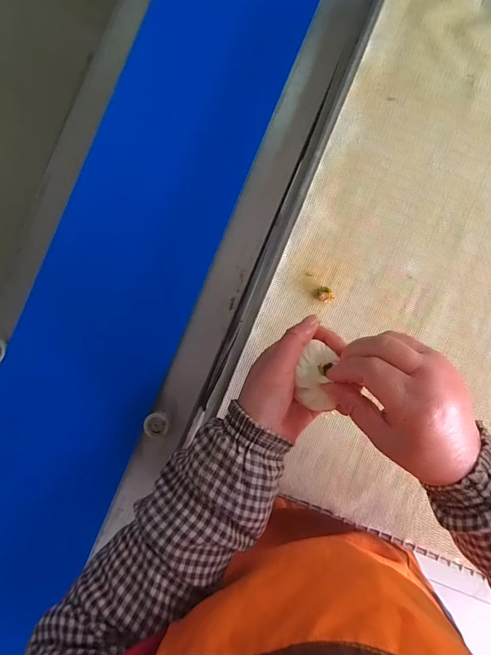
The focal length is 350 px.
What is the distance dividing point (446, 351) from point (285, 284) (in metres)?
0.191

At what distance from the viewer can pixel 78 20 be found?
122.8 cm

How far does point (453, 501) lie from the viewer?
0.810ft

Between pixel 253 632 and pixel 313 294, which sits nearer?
pixel 253 632

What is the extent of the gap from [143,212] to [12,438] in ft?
1.250

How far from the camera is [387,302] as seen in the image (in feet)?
1.224

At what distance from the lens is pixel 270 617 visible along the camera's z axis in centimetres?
22.8

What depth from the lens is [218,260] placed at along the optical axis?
431mm

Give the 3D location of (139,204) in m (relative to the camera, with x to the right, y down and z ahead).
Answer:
(-0.165, -0.196, 0.541)

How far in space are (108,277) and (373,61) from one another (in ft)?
1.509

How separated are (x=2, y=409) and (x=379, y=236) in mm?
526

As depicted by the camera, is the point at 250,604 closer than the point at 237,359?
Yes

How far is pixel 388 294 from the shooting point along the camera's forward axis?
1.223 feet

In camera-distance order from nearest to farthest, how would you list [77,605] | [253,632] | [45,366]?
[253,632] < [77,605] < [45,366]

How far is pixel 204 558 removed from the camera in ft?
0.905

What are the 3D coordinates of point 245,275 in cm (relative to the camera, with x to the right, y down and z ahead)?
(0.1, -6.8, 43.8)

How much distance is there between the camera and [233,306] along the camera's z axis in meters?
0.441

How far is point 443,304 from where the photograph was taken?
0.371 meters

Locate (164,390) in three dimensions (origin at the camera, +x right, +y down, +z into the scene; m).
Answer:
(-0.100, 0.076, 0.447)

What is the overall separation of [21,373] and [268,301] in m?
0.359

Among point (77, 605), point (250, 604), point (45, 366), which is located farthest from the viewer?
point (45, 366)

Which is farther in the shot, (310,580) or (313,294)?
(313,294)

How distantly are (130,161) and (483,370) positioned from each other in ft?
1.728
